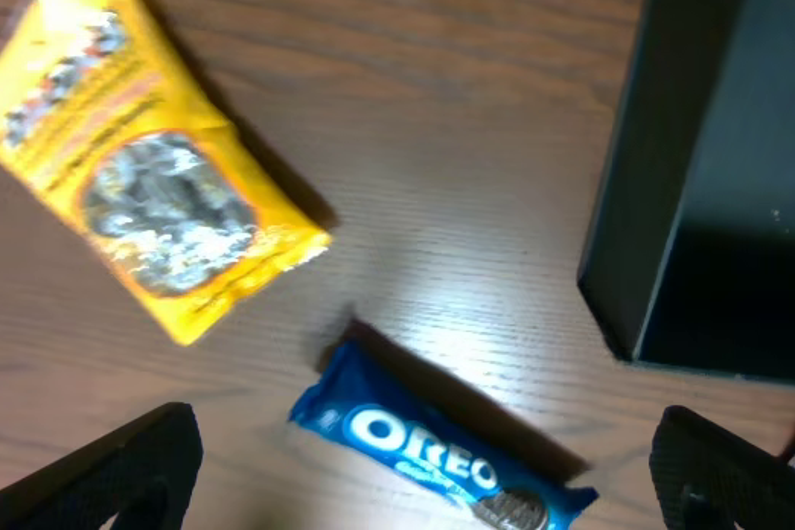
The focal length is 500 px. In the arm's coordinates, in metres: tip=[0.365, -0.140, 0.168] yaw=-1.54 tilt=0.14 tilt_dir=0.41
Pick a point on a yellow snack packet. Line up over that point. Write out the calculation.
Yellow snack packet: at (90, 111)
Spot straight below the gripper: (436, 214)
Offset right in the image ≈ -0.163 m
Offset up in the image ≈ 0.051 m
Image right, in the arm's axes = (cos(yaw), sin(yaw)) = (cos(-1.54), sin(-1.54)) = (0.031, -1.000)
Image up, in the arm's axes = (-sin(yaw), cos(yaw)) = (1.000, 0.031)
Move = offset right × image right + offset up × image up = -0.163 × (0.031, -1.000) + 0.051 × (1.000, 0.031) = (0.046, 0.165) m
Goal = tip + move = (0.365, -0.140) + (0.046, 0.165) = (0.411, 0.025) m
Length of the move = √(0.046² + 0.165²) = 0.171 m
Lined up already (within 0.02 m)? 0.171 ≥ 0.02, so no
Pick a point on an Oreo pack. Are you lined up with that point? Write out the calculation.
Oreo pack: at (358, 408)
Spot straight below the gripper: (436, 214)
Offset right in the image ≈ -0.039 m
Offset up in the image ≈ -0.099 m
Image right, in the arm's axes = (cos(yaw), sin(yaw)) = (cos(-1.54), sin(-1.54)) = (0.031, -1.000)
Image up, in the arm's axes = (-sin(yaw), cos(yaw)) = (1.000, 0.031)
Move = offset right × image right + offset up × image up = -0.039 × (0.031, -1.000) + (-0.099) × (1.000, 0.031) = (-0.100, 0.036) m
Goal = tip + move = (0.365, -0.140) + (-0.100, 0.036) = (0.265, -0.104) m
Length of the move = √((-0.100)² + 0.036²) = 0.106 m
Lined up (within 0.02 m)? 0.106 ≥ 0.02, so no
